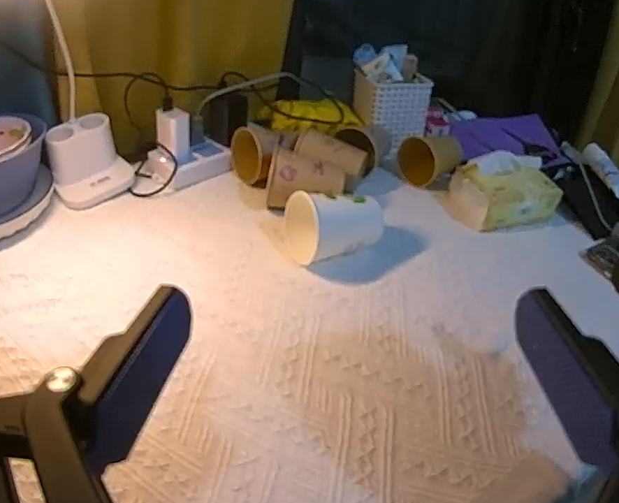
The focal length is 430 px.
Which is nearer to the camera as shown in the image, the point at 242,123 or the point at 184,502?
the point at 184,502

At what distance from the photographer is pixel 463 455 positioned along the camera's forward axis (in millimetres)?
262

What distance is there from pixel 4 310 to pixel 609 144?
1307mm

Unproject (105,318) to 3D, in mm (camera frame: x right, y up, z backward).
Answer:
(-173, -63, -334)

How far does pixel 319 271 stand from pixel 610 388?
35.4 cm

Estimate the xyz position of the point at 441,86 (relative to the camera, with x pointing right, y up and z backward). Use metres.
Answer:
(0.313, 0.387, -0.923)

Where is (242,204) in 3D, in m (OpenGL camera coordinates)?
(-0.080, 0.055, -0.502)

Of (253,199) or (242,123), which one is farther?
(242,123)

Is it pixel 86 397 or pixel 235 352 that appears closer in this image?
pixel 86 397

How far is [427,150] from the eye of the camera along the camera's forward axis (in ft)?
1.786

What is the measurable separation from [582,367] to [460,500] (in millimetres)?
214

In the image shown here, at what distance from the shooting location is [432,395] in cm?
30.6

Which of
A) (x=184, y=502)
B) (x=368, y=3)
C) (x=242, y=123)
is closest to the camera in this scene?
(x=184, y=502)

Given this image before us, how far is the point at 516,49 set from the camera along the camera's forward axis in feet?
3.311

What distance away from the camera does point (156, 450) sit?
0.251 meters

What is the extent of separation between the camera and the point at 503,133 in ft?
2.095

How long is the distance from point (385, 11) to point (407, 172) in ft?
1.197

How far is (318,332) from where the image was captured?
0.355 meters

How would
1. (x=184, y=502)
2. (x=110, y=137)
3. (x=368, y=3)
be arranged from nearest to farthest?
(x=184, y=502)
(x=110, y=137)
(x=368, y=3)

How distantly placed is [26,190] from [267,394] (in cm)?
34.9

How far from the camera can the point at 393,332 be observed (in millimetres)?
358

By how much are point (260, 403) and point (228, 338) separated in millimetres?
67

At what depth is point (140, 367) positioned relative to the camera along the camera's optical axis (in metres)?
0.094
